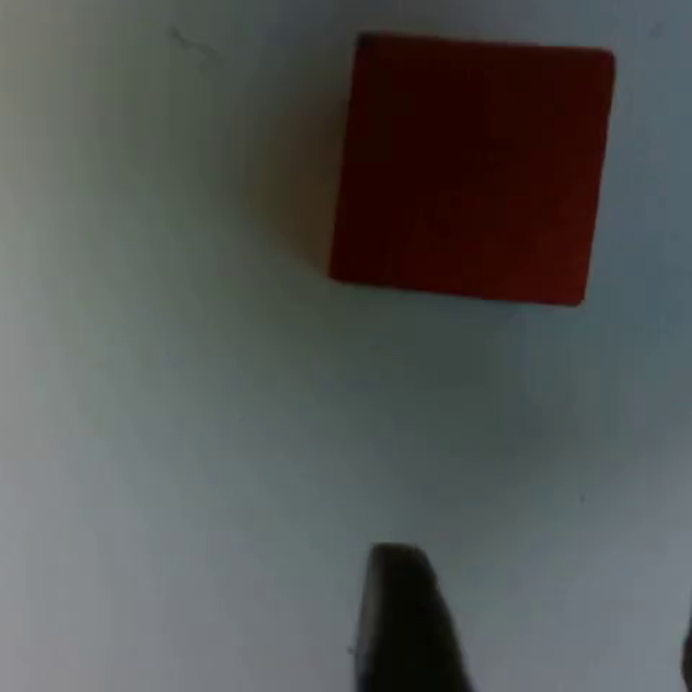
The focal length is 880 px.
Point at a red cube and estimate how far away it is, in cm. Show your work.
Position in the image: (476, 152)
Endpoints: (345, 150), (599, 180)
Size in the image = √((599 − 345)² + (180 − 150)²) = 256 px
Physical size ≈ 4.8 cm
Depth = focal length × physical size ÷ size in the image = 880 × 4.8 ÷ 256 = 16.5 cm
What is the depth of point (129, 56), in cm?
22.8
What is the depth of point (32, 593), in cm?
24.4
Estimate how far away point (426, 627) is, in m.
0.09
